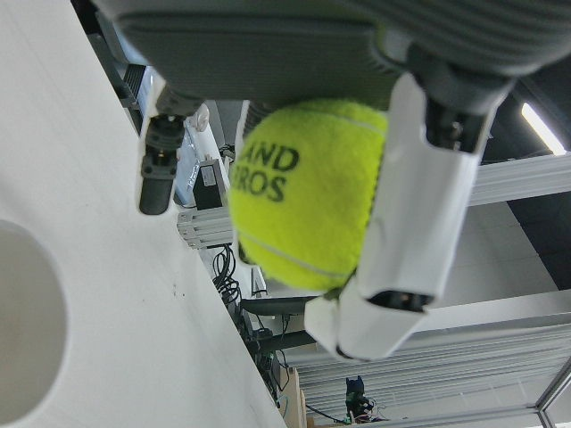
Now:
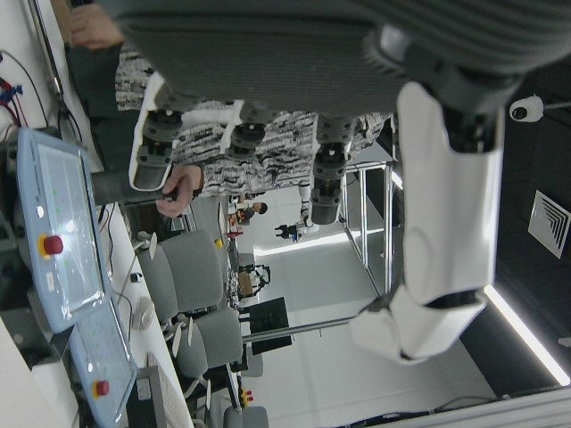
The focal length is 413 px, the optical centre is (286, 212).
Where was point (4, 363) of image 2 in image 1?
[83, 58]
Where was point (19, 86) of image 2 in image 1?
out of view
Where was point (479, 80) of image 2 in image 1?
on the gripper
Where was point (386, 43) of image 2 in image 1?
on the gripper
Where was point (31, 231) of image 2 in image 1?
out of view
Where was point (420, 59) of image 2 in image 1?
on the gripper
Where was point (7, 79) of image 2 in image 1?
out of view
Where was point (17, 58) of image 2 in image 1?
out of view
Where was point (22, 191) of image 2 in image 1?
out of view
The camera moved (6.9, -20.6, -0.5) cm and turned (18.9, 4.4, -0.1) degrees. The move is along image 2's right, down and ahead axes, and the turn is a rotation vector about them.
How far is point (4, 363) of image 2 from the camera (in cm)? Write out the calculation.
Match in image 1: (83, 58)
Lens distortion: small
With the camera's turn undone = (83, 58) rotated by (-18.9, -4.4, 0.1) degrees = (57, 197)
Disparity in y = 197 - 363 = -166 px
Pixels from centre = 197 - 212 = -15 px
Depth = (focal length * move down - pixels from centre * move ahead) / disparity = (413 * (-20.6) - (-15) * (-0.5)) / (-166) = (-8507.8 - 7.5) / (-166) = -8515.3 / (-166) = 51.3 cm
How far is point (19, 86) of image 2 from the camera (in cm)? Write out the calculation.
Match in image 1: out of view, so can't triangulate
Estimated depth ≈ 75.1 cm
